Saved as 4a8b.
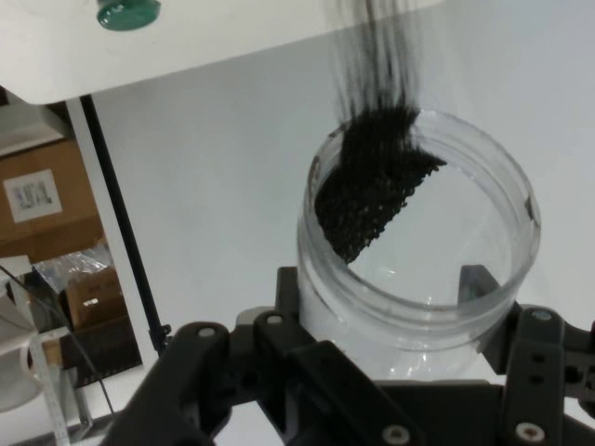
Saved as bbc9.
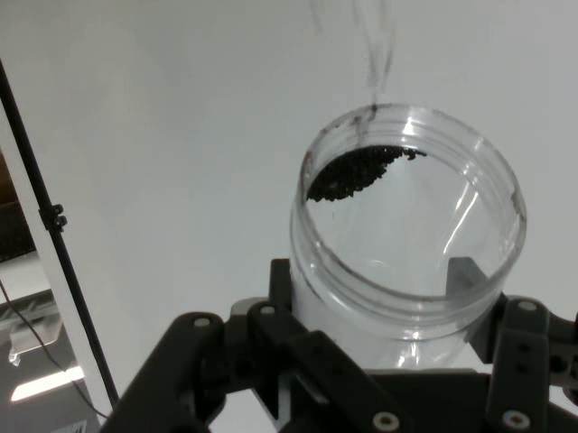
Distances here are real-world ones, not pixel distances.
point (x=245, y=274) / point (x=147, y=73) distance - 16.3 inches
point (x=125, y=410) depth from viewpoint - 4.1 inches
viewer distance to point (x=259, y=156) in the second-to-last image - 41.0 inches
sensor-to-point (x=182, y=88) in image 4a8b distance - 41.1 inches
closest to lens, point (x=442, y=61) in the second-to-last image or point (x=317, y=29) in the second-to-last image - Point (x=317, y=29) in the second-to-last image
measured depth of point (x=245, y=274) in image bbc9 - 42.1 inches
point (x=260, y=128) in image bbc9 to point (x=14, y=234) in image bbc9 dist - 44.1 inches
